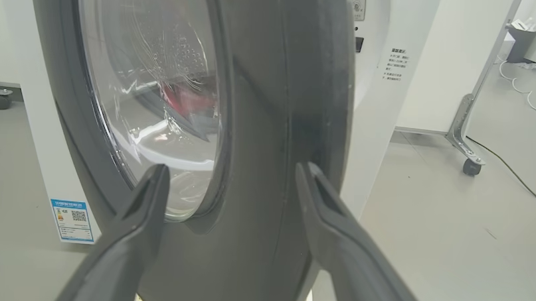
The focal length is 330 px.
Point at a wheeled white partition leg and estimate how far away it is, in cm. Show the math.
Location: (455, 137)
Endpoints: (458, 107), (469, 174)
Apparent span = √((469 - 458)² + (174 - 107)²) = 68 px
Actual span ≈ 23.6 cm
Depth = focal length · actual span / apparent span = 330 · 23.6 / 68 = 114.5 cm
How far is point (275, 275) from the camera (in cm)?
15.7
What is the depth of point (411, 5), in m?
0.407
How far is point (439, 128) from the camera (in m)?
1.160
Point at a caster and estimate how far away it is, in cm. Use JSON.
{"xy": [469, 167], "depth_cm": 106.1}
